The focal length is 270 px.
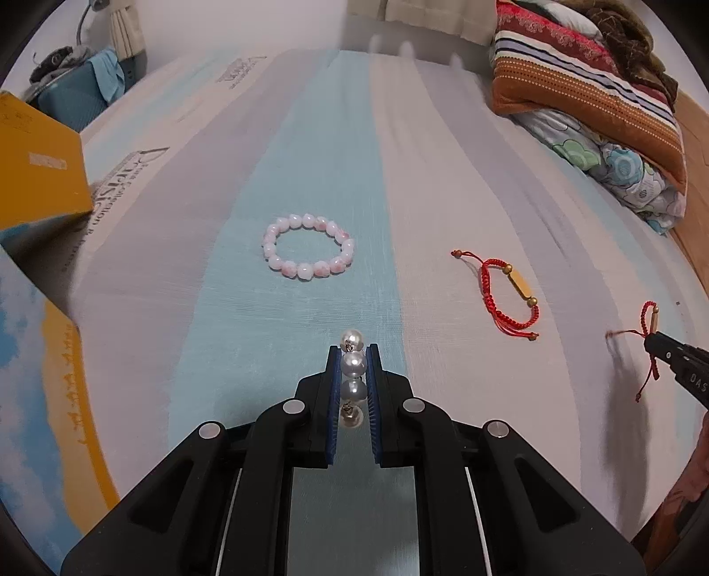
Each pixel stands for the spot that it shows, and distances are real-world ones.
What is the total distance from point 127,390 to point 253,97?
56.5cm

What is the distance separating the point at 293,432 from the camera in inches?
2.67

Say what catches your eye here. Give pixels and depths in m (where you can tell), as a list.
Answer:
- yellow box (40,177)
- blue bag (75,95)
- pink bead bracelet (308,253)
- gold bar (520,284): 0.210 m

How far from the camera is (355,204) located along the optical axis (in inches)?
9.98

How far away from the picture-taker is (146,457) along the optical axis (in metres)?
0.111

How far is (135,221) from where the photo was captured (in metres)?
0.218

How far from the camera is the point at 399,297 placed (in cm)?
19.7

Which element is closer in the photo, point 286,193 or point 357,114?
point 286,193

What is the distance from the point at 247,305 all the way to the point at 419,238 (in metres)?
0.154

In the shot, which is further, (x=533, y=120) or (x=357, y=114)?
(x=533, y=120)

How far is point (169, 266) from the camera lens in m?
0.191

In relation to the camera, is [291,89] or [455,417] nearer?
[455,417]

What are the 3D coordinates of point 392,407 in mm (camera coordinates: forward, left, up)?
(77, -12, -35)

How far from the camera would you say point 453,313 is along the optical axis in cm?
19.3

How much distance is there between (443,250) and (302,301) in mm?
130

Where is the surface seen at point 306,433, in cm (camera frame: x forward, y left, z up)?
(6.8, 1.3, -4.0)

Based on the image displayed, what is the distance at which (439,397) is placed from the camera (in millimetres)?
158

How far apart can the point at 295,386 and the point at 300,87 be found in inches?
23.69
